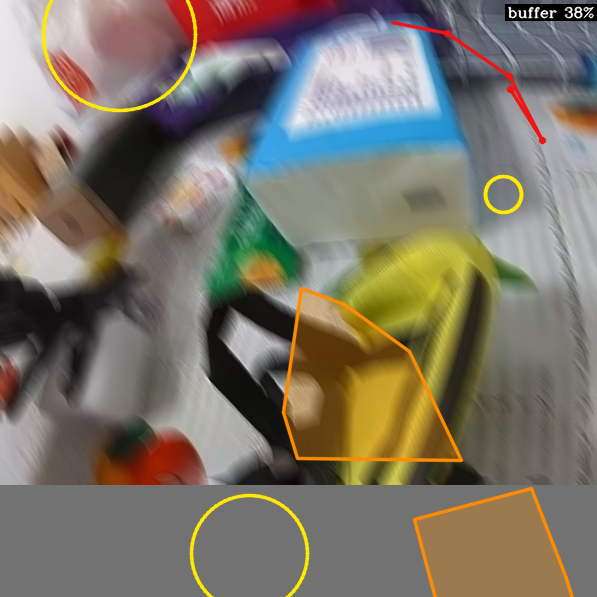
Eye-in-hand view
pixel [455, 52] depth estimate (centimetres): 22.4
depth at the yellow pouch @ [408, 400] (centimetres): 6.3
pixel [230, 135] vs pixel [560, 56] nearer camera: pixel [560, 56]
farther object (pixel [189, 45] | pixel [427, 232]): pixel [189, 45]
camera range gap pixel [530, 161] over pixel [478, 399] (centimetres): 5.9
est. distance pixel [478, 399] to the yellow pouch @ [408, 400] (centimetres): 6.3
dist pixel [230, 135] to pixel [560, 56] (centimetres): 27.5
